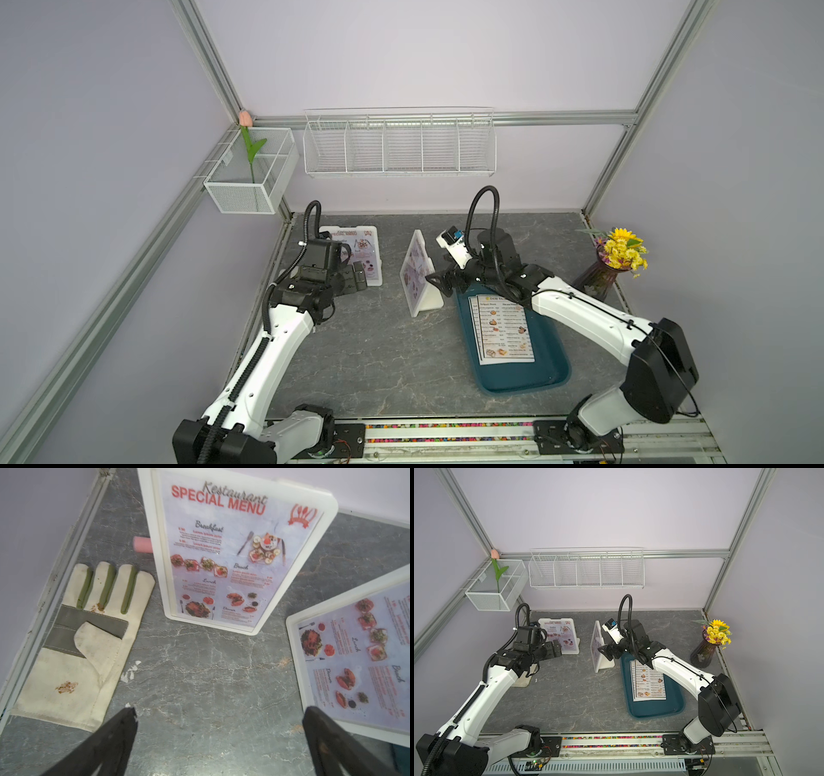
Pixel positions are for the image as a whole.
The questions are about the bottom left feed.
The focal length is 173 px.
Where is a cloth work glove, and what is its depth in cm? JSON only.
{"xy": [87, 641], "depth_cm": 28.7}
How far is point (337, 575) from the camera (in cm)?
37.8
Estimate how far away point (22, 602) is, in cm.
30.1
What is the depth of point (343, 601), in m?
0.22
